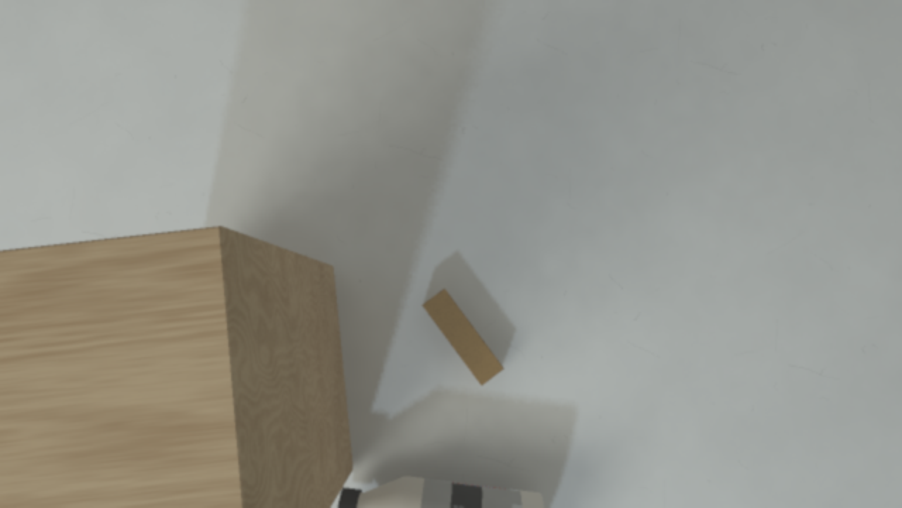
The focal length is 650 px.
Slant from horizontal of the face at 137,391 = 0°
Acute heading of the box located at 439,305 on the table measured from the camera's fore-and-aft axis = 38°
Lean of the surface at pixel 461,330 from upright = 90°
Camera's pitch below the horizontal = 85°
